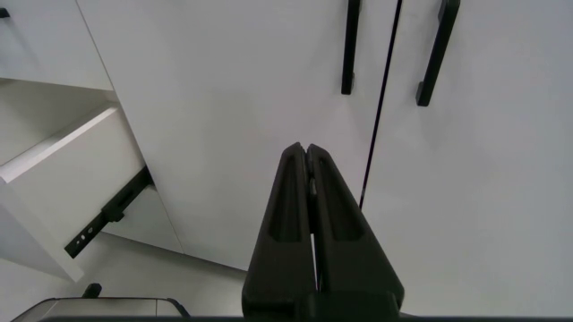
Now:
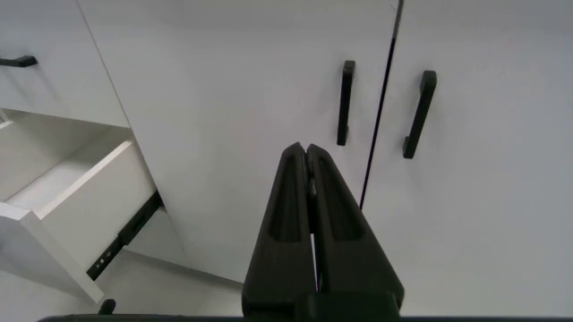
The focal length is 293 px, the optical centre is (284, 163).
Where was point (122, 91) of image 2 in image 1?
[102, 45]
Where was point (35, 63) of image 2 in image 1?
[6, 16]
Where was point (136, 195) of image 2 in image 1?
[122, 168]
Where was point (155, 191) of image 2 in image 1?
[143, 167]
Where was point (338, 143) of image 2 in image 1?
[343, 93]
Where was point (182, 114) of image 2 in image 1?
[168, 69]
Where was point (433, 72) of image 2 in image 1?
out of view
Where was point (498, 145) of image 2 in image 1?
[527, 86]
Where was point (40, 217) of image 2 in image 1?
[7, 180]
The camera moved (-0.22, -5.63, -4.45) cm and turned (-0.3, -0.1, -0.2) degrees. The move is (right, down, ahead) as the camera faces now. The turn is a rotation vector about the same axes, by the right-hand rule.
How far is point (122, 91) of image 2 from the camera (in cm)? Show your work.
Same point in image 1: (102, 45)
Lens distortion: small
Corrected for the turn = (102, 45) rotated by (0.3, 0.1, 0.2) degrees = (103, 43)
Disparity in y = 43 − 91 = -48 px
Pixels from centre = 43 − 163 = -120 px
Depth = (focal length × move down − pixels from centre × move ahead) / disparity = (293 × (-5.63) − (-120) × (-4.45)) / (-48) = (-1649.59 − 534) / (-48) = -2183.59 / (-48) = 45.5 cm
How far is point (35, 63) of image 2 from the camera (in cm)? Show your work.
Same point in image 1: (6, 16)
Lens distortion: small
Corrected for the turn = (6, 16) rotated by (0.3, 0.1, 0.2) degrees = (7, 13)
Disparity in y = 13 − 63 = -50 px
Pixels from centre = 13 − 163 = -150 px
Depth = (focal length × move down − pixels from centre × move ahead) / disparity = (293 × (-5.63) − (-150) × (-4.45)) / (-50) = (-1649.59 − 667.5) / (-50) = -2317.09 / (-50) = 46.3 cm
